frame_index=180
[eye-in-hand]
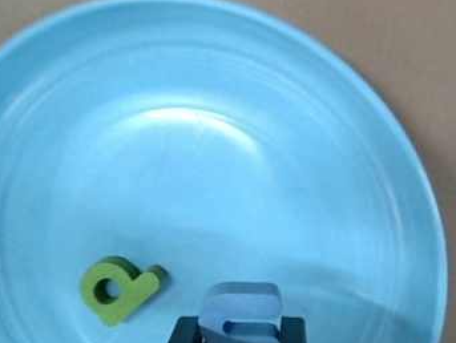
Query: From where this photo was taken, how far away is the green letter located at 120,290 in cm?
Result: 21.4 centimetres
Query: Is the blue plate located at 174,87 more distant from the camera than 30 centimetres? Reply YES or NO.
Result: NO
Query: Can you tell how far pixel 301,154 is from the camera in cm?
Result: 19.3 centimetres
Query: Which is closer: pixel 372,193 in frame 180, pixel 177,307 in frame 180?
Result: Pixel 372,193 in frame 180
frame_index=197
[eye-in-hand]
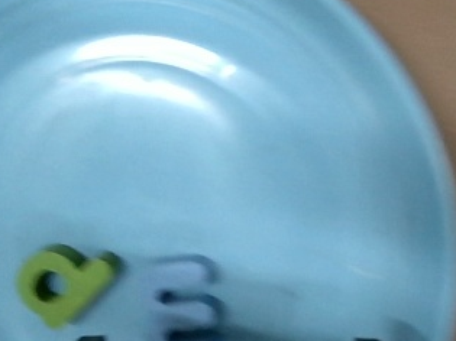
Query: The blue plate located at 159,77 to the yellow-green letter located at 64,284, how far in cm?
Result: 7.7 centimetres
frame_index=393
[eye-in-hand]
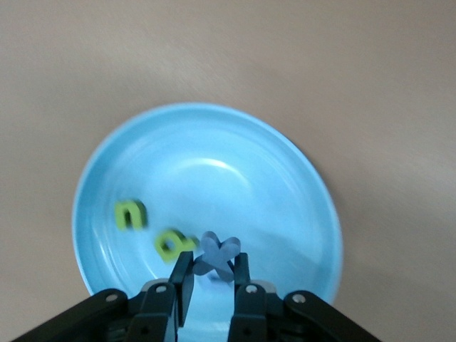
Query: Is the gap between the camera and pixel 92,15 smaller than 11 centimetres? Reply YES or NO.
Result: NO
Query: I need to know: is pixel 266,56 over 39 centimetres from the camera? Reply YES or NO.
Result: NO
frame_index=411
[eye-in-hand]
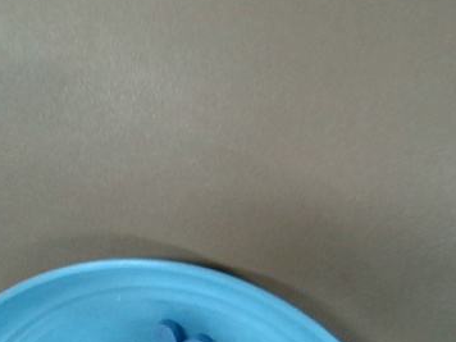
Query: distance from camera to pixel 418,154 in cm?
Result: 18.5 centimetres
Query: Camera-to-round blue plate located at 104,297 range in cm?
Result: 18.3 centimetres
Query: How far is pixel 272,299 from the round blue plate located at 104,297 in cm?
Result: 6.6 centimetres
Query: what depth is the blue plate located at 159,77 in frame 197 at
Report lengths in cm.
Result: 18.1 centimetres
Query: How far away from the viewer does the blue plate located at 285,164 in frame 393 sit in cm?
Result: 19.4 centimetres
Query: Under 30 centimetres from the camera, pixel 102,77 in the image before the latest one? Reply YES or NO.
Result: YES
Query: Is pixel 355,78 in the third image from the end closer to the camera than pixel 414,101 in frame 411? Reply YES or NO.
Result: YES
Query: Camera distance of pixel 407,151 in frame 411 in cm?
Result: 18.6 centimetres
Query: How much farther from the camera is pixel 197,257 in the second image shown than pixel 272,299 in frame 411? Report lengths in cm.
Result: 2.9 centimetres
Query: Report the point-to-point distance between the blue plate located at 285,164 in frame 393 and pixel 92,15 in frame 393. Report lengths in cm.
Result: 19.4 centimetres
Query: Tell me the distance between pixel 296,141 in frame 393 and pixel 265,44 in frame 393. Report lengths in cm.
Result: 7.4 centimetres
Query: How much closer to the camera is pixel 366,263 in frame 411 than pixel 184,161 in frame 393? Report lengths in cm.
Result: 2.9 centimetres
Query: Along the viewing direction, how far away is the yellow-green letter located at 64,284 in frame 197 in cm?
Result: 19.4 centimetres
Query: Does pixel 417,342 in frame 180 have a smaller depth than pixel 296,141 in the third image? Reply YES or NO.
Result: YES
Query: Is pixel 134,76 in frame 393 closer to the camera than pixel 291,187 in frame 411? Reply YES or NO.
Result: NO
